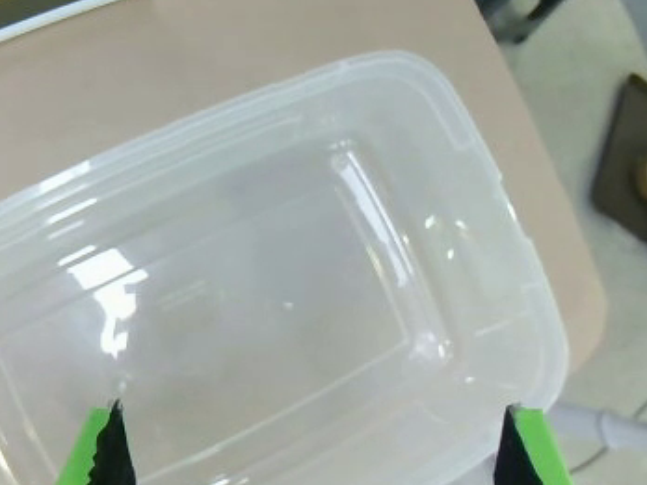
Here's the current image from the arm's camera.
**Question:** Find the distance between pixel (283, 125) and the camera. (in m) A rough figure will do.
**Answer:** Depth: 0.36 m.

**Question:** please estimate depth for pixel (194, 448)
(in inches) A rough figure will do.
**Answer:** About 15 in from the camera.

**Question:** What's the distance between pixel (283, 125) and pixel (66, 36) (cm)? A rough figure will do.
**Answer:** Approximately 16 cm.

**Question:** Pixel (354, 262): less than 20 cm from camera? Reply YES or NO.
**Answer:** NO.

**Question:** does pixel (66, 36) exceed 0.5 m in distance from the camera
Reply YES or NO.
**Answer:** NO.

